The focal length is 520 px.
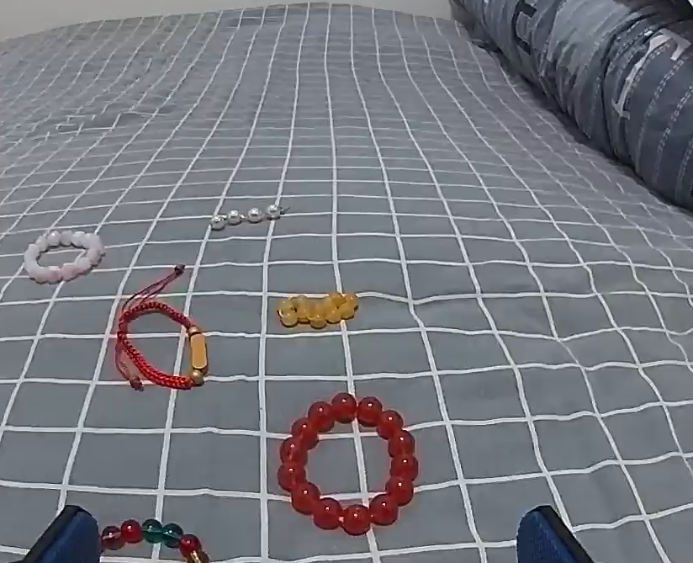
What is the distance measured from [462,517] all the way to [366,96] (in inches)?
26.71

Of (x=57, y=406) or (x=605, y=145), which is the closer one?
(x=57, y=406)

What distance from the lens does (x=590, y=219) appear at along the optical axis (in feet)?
1.528

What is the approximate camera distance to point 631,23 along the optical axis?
0.576 meters

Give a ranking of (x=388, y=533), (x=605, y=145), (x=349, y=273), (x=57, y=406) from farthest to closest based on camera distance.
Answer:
(x=605, y=145) > (x=349, y=273) > (x=57, y=406) > (x=388, y=533)

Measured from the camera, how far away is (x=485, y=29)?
3.301ft

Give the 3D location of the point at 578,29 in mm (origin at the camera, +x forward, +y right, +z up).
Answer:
(664, 347, 392)

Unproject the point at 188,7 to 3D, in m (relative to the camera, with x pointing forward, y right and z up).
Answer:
(1.109, -0.366, 0.690)

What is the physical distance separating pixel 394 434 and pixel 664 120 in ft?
1.726

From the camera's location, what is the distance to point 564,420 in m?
0.272

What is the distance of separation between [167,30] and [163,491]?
1100 mm

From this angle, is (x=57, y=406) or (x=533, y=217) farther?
(x=533, y=217)

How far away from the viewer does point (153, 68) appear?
0.882m

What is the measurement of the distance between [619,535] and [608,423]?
0.075 m

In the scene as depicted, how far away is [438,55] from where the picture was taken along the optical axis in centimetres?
96.2

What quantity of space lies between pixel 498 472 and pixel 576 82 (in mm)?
652

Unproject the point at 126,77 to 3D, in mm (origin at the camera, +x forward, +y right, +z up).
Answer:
(855, -395, 396)

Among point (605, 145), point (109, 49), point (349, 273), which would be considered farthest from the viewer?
point (109, 49)

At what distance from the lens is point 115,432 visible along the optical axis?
0.792 ft

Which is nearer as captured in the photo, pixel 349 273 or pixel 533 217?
pixel 349 273

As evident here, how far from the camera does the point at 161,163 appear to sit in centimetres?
53.1

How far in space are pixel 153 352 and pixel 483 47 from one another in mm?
1018

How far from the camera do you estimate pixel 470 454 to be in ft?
0.822
